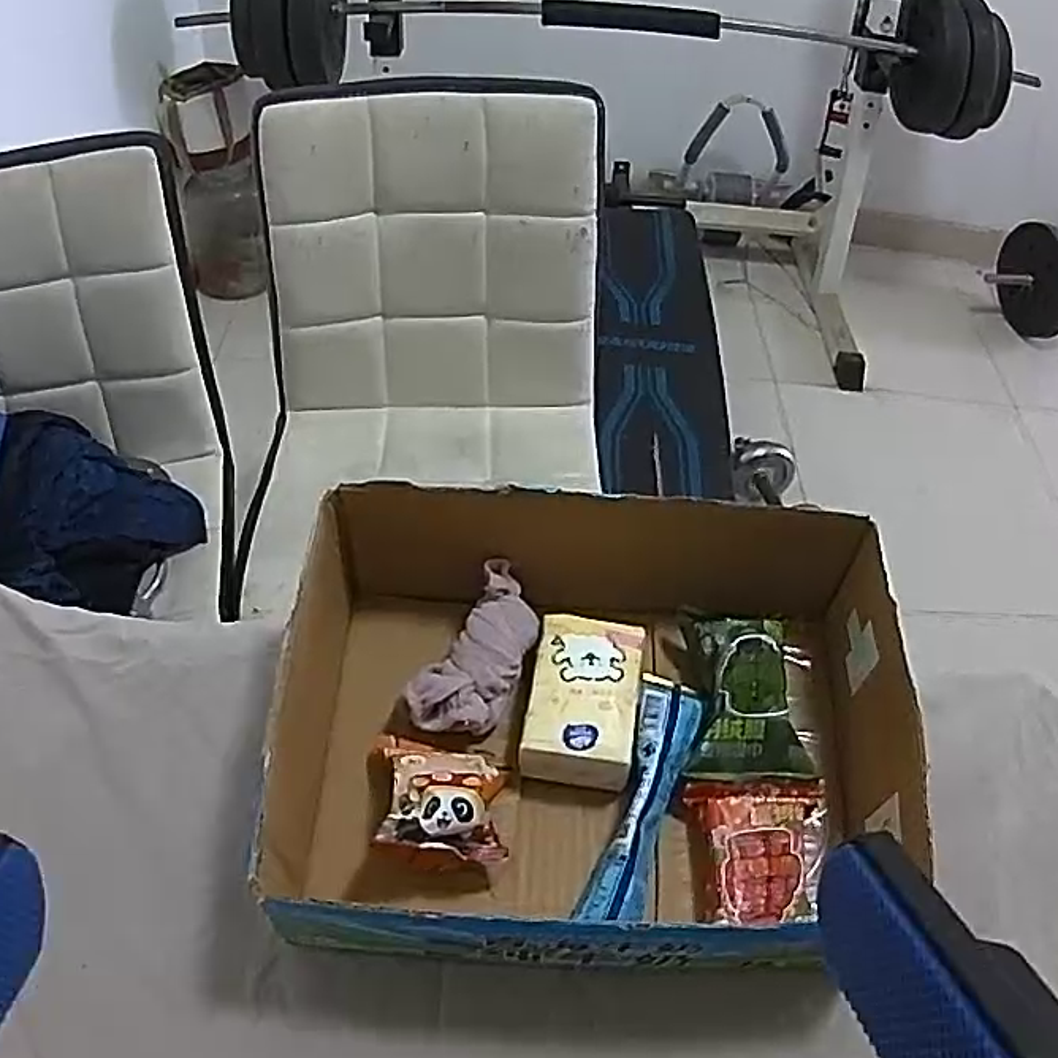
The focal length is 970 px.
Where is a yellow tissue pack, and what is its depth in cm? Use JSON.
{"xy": [582, 702], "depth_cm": 54.6}
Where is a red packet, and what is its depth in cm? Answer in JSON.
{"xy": [761, 852], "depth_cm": 49.5}
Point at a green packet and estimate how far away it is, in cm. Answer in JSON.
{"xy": [748, 694], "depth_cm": 54.4}
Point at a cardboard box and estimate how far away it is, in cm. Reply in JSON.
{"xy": [871, 662], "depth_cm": 51.7}
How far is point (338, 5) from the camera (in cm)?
158.3
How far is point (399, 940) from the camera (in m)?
0.46
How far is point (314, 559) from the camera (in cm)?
54.7
